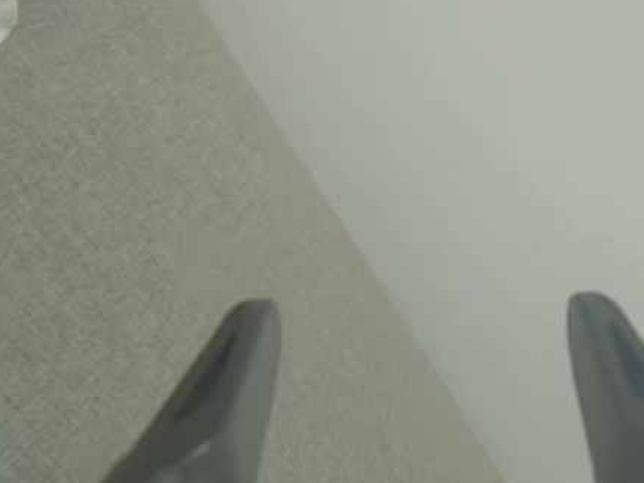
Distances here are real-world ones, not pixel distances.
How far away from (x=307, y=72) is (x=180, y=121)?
30.0 cm

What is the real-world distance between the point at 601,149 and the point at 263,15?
0.993 ft

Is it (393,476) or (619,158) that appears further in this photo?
(619,158)

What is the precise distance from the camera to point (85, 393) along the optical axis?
0.232m

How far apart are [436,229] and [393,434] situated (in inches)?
11.79

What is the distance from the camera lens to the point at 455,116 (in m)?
0.610

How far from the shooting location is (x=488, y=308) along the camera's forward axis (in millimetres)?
668

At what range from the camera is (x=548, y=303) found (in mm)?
648

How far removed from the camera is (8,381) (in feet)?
0.701

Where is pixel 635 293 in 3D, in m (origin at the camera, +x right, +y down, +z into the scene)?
(0.283, 0.047, 0.622)

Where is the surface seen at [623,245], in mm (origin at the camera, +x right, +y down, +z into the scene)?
(267, 3, 613)

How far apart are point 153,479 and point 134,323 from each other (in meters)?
0.191

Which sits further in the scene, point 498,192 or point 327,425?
point 498,192

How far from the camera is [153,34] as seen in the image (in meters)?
0.366

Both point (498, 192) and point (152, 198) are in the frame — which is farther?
point (498, 192)

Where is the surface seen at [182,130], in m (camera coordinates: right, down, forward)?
(-0.062, -0.050, 0.346)

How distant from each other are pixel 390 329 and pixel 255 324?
35.2 cm

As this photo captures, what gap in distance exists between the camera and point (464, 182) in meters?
0.629

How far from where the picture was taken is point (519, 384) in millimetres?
688

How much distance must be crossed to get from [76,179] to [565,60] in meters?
0.429

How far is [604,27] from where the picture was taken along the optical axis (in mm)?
553
